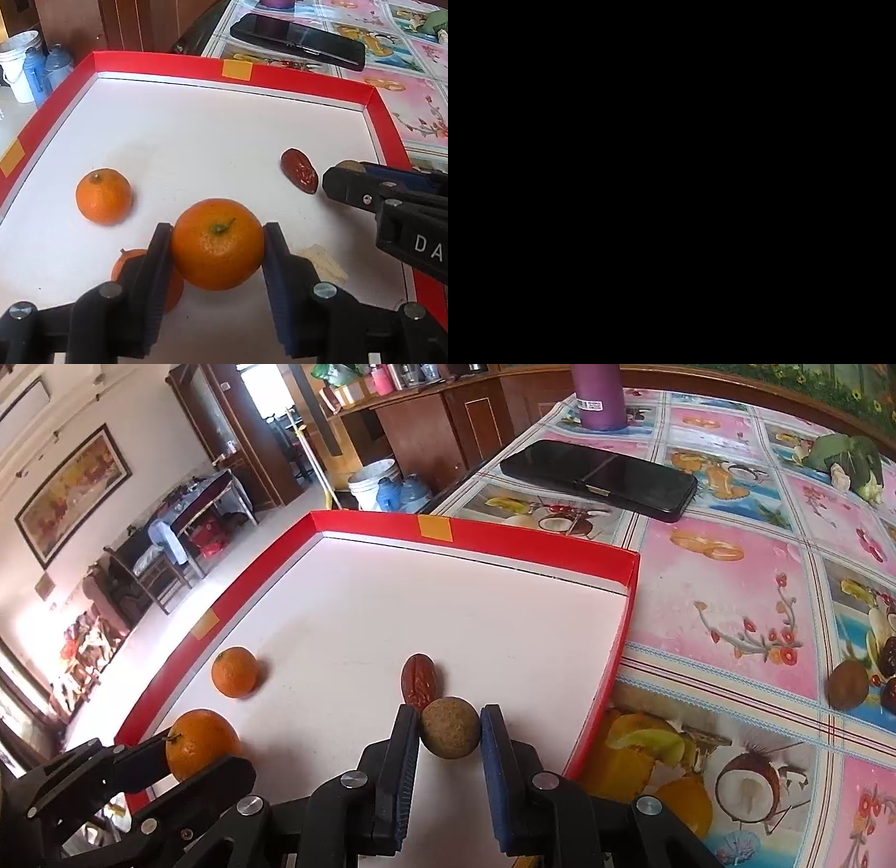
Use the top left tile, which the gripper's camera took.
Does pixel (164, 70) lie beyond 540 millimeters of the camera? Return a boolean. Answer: False
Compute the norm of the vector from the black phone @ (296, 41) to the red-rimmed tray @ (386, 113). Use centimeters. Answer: 17 centimeters.
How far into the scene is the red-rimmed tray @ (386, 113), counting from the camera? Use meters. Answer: 0.22 meters.
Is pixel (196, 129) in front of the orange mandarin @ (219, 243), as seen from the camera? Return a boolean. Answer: False
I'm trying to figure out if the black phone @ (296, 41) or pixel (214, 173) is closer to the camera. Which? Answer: Pixel (214, 173).
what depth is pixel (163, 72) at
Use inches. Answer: 10 inches.
